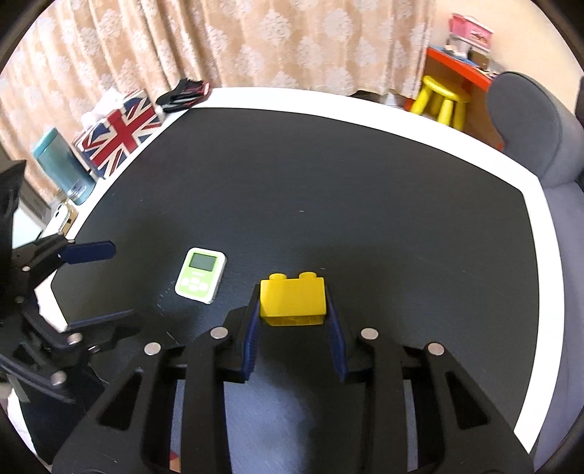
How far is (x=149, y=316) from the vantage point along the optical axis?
172mm

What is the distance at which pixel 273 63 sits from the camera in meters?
0.792

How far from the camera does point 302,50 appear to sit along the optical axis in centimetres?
77.4

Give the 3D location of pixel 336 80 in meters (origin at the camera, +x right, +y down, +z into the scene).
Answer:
(0.220, -0.773, 0.899)

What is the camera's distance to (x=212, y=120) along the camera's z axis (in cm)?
33.7

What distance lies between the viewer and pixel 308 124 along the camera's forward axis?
297mm

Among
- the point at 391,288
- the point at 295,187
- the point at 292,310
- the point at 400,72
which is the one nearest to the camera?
the point at 292,310

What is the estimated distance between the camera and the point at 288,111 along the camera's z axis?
323 mm

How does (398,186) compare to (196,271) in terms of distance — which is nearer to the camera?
(196,271)

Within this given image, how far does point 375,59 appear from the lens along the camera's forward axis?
2.647 ft

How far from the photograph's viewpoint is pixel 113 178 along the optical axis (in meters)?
0.298

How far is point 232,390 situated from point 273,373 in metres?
0.036

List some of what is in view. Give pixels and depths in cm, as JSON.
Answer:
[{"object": "yellow stool", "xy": [440, 98], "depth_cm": 87.3}, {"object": "table", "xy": [365, 120], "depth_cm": 29.5}]

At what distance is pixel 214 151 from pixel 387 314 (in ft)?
0.940

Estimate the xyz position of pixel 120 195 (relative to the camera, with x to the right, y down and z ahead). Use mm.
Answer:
(-265, -62, 267)

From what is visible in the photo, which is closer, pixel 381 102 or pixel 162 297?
pixel 162 297

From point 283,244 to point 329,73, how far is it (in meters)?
1.064

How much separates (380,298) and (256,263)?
10.8 centimetres
